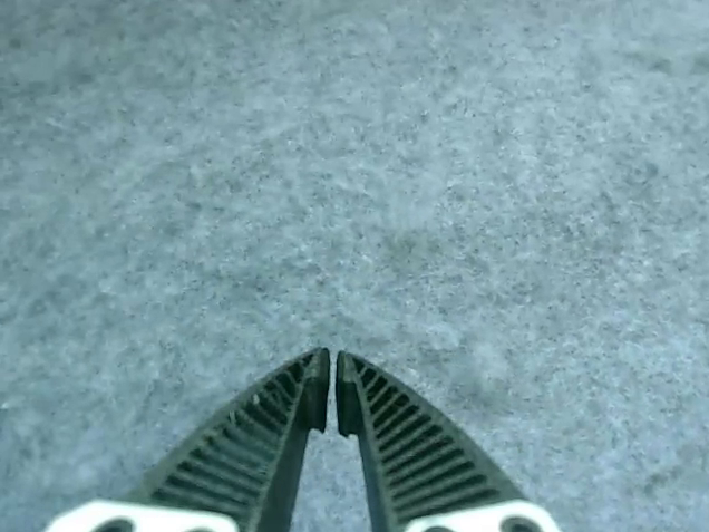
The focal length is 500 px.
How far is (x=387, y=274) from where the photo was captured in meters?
0.18

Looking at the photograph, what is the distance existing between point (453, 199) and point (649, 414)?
9.8 cm

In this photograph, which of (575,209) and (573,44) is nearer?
(575,209)

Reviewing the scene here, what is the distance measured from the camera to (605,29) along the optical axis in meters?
0.23

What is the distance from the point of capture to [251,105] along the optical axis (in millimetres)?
209

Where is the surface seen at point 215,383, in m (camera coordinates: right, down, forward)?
(-0.044, 0.037, 0.162)

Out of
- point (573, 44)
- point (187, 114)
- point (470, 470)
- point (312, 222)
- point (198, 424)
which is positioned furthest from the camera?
point (573, 44)

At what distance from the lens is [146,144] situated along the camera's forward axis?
0.655 ft

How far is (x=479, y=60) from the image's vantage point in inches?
8.74

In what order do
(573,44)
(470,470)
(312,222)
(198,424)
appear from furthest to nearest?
(573,44)
(312,222)
(198,424)
(470,470)

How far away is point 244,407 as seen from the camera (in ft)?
0.32

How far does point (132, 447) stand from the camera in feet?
0.51

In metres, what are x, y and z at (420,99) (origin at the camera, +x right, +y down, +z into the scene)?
(0.028, -0.070, 0.212)

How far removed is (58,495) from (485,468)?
0.428 ft

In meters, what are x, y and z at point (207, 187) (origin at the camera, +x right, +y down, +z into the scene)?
(-0.055, -0.030, 0.192)

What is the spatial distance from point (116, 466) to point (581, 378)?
14.8 centimetres

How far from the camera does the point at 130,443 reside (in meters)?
0.15

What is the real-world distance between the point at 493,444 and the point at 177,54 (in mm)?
200

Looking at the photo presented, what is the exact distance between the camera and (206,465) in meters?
0.08

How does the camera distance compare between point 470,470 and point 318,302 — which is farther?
point 318,302

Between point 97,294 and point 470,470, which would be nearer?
point 470,470

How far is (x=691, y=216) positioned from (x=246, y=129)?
0.18 meters

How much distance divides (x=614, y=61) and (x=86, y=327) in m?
0.24
